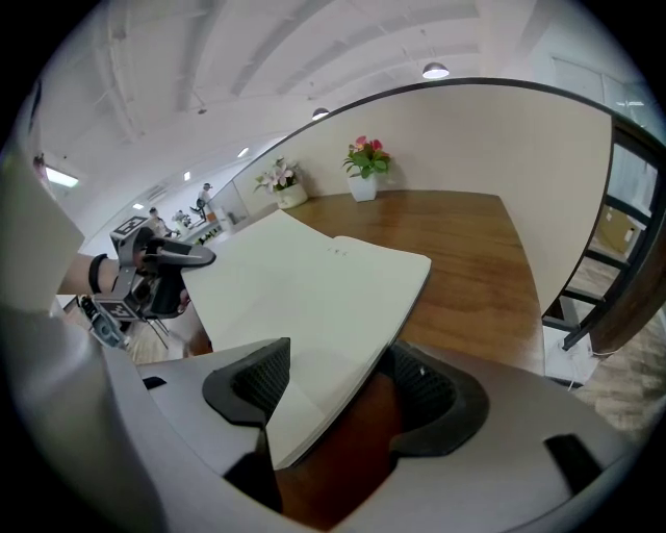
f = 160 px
Guess how far the notebook near x=311, y=287 is from the lens. [metres]

0.162 metres

Which object has the greater depth, the spot at x=450, y=243 or the spot at x=262, y=331?

the spot at x=450, y=243

Let me check the distance from the spot at x=323, y=142 to the notebook near x=311, y=287. [metres]

0.508 metres

